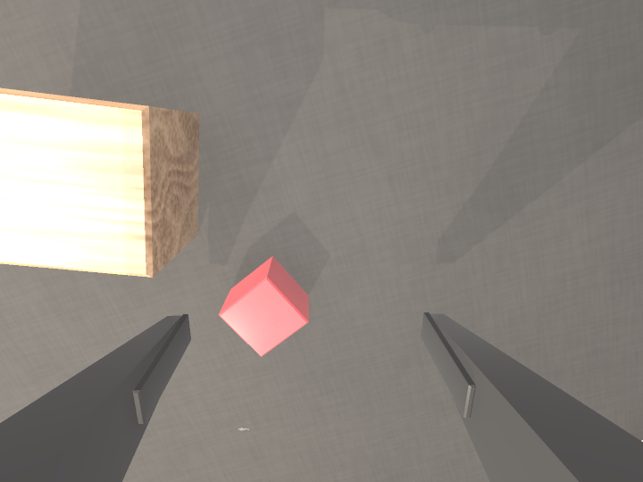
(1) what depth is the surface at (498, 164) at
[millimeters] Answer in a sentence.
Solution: From the lens, the surface at (498, 164) is about 138 mm away.
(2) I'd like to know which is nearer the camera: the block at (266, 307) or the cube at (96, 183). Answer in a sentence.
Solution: Between the cube at (96, 183) and the block at (266, 307), the nearer to the camera turns out to be the cube.
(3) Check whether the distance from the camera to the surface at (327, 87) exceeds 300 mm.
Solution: no
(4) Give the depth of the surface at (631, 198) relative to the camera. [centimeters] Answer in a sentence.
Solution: The surface at (631, 198) lies at roughly 14.4 cm from the camera.
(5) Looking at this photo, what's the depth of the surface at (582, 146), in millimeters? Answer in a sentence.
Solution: The surface at (582, 146) is at a depth of 138 mm.
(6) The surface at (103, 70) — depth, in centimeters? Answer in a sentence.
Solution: The camera sees the surface at (103, 70) at a depth of 12.4 cm.
